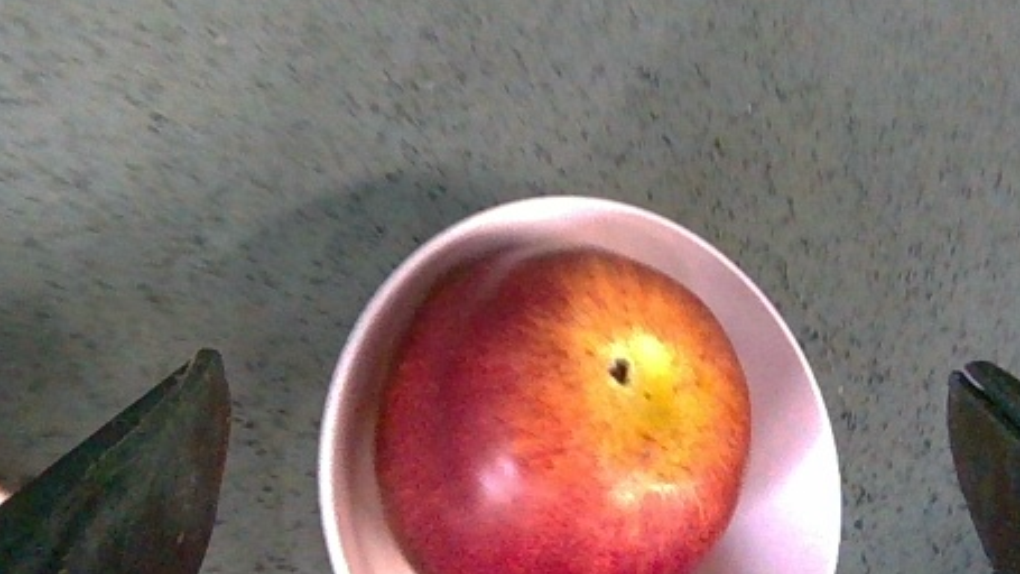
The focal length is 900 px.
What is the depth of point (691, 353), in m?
0.164
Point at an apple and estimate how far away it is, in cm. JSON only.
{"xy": [561, 429], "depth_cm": 15.2}
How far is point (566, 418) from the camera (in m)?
0.153
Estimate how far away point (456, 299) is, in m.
0.178
